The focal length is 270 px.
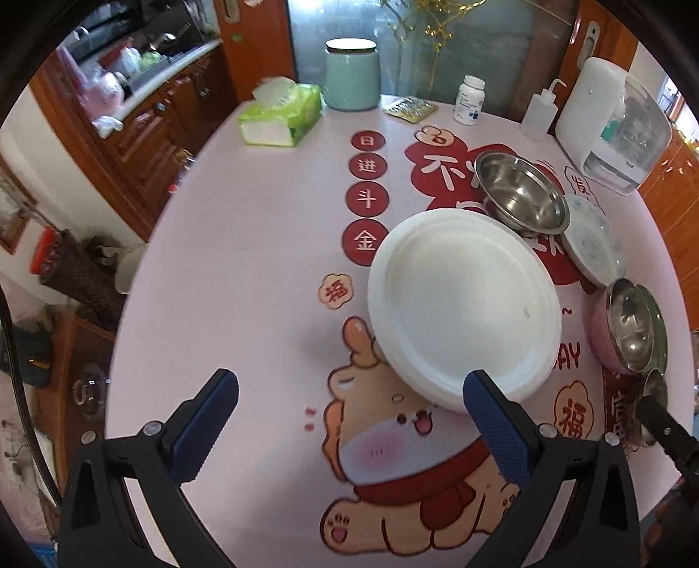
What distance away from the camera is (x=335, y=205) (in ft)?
1.057

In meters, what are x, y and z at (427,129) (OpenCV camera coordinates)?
(0.143, -0.298, 0.399)

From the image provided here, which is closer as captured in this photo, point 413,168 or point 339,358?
point 339,358

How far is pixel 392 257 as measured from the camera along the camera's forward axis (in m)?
0.273

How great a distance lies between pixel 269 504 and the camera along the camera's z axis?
189 millimetres

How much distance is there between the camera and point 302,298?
10.71 inches

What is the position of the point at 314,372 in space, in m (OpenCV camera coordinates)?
(-0.031, 0.071, 0.242)

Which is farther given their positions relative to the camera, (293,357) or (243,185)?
(243,185)

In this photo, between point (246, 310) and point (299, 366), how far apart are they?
0.082 meters

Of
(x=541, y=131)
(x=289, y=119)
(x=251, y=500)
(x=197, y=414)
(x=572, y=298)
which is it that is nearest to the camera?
(x=197, y=414)

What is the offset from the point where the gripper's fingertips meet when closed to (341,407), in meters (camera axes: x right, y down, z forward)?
(-0.006, 0.066, 0.098)

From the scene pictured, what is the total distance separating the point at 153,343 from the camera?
0.827 ft

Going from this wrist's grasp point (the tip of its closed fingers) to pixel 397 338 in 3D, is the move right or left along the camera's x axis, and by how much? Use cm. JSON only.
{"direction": "right", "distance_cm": 4.6}

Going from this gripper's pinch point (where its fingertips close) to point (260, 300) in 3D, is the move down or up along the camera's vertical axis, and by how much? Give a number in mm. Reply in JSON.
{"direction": "up", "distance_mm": 30}

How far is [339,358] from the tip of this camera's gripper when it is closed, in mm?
119

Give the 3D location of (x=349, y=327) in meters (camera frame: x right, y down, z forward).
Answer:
(0.001, 0.030, 0.259)

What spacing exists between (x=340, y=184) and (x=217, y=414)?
1.048 feet

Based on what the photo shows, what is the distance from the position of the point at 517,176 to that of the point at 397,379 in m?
0.337

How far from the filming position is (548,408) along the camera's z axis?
0.215 meters

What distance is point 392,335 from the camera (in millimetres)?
241

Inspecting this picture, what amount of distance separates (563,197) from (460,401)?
0.318m

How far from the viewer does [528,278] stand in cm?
27.3

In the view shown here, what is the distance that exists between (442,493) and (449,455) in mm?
40

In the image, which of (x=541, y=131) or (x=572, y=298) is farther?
(x=541, y=131)

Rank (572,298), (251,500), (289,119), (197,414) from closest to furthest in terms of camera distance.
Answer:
(197,414) → (251,500) → (572,298) → (289,119)

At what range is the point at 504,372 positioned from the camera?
0.772 feet

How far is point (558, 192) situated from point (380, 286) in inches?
12.13
